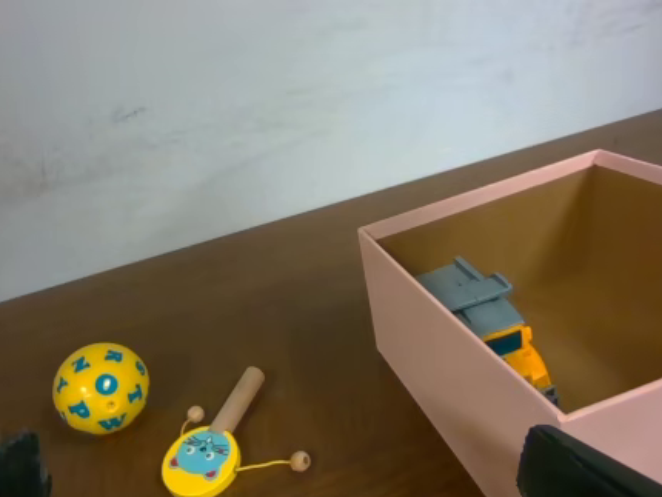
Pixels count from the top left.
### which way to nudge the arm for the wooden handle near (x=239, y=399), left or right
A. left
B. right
A.

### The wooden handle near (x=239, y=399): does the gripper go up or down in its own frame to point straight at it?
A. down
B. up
A.

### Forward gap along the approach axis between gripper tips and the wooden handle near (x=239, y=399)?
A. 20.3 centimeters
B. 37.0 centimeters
A.

